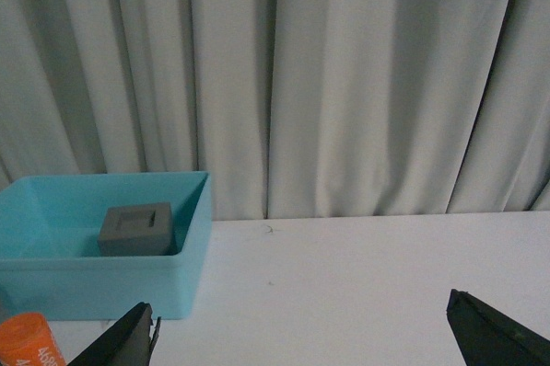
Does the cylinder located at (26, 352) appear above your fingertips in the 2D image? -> Nope.
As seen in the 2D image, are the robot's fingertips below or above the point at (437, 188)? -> Below.
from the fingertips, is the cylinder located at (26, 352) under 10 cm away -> Nope.
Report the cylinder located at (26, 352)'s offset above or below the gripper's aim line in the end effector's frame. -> Down by 20.4 cm.
